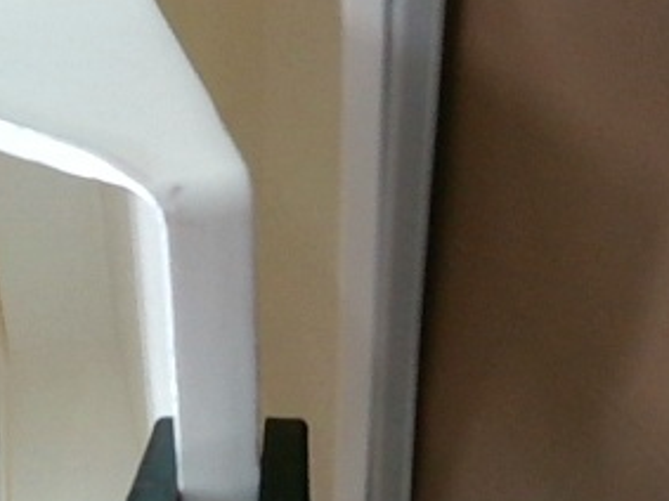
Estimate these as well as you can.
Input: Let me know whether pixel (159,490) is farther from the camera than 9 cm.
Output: yes
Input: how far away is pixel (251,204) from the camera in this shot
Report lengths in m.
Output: about 0.120 m
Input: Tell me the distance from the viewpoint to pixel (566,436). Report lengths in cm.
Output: about 23.3 cm
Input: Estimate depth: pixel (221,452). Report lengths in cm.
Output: about 13.4 cm
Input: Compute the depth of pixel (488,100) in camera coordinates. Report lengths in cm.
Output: about 24.5 cm
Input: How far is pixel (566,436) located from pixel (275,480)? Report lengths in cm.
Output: about 11.3 cm
